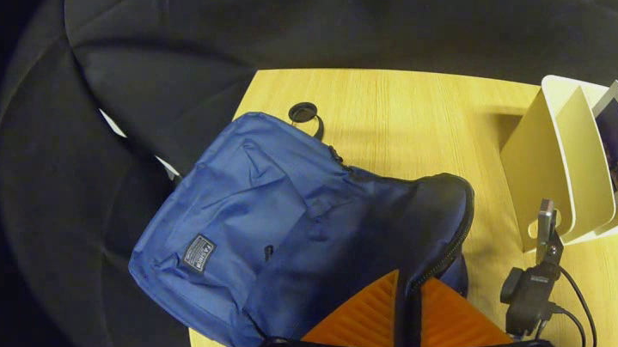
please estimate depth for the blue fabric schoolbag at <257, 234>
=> It's about 12 in away.
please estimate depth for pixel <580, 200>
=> It's about 10 in away.
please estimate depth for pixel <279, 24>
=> It's about 18 in away.
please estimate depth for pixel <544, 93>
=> It's about 10 in away.
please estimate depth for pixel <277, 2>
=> It's about 15 in away.
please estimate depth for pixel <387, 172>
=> It's about 17 in away.
